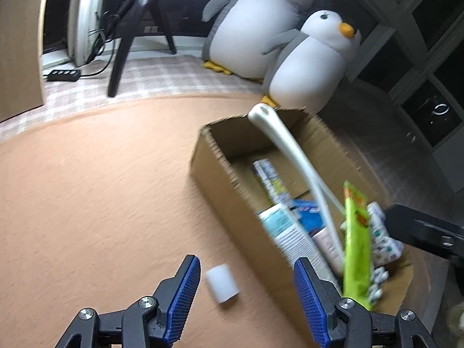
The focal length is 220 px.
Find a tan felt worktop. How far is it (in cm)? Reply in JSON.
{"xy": [69, 209], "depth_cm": 15.3}
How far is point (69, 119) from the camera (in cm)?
19.0
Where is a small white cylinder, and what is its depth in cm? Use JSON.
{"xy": [222, 282], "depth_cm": 17.2}
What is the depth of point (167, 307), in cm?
7.3
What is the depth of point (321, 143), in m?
0.27
